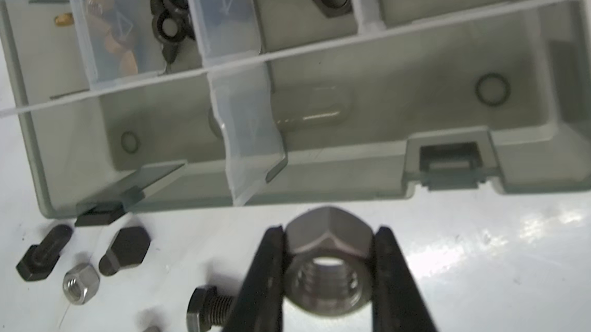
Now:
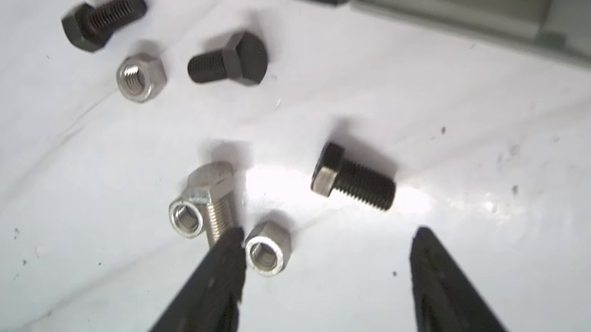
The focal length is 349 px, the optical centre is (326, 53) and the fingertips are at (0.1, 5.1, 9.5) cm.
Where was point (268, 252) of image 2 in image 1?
out of view
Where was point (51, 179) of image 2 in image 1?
out of view
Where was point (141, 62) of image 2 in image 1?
[75, 274]
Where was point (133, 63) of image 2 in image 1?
[71, 276]
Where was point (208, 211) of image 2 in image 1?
out of view
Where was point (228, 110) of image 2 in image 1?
[141, 285]
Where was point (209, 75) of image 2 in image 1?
[109, 271]
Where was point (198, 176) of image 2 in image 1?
out of view
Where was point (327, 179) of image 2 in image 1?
[194, 321]
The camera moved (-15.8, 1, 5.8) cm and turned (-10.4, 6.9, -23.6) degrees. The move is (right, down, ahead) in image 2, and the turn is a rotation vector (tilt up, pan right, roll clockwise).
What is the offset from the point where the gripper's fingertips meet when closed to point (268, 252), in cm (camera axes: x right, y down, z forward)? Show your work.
Match in image 1: out of view, so can't triangulate
Depth by eye ≈ 20.2 cm
Right of the camera ≈ -3.3 cm
Down from the camera ≈ 10.8 cm
Offset = (right, down, depth) - fingertips = (-3.3, 10.8, 20.2) - (0.1, 5.1, 9.5) = (-3.4, 5.7, 10.7) cm
Would closing now pinch that exact spot? no
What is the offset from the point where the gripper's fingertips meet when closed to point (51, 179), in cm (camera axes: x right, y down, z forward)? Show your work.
Match in image 1: out of view, so can't triangulate
Depth by eye ≈ 24.8 cm
Right of the camera ≈ -19.6 cm
Down from the camera ≈ 8.4 cm
Offset = (right, down, depth) - fingertips = (-19.6, 8.4, 24.8) - (0.1, 5.1, 9.5) = (-19.7, 3.3, 15.3) cm
Would closing now pinch that exact spot? no
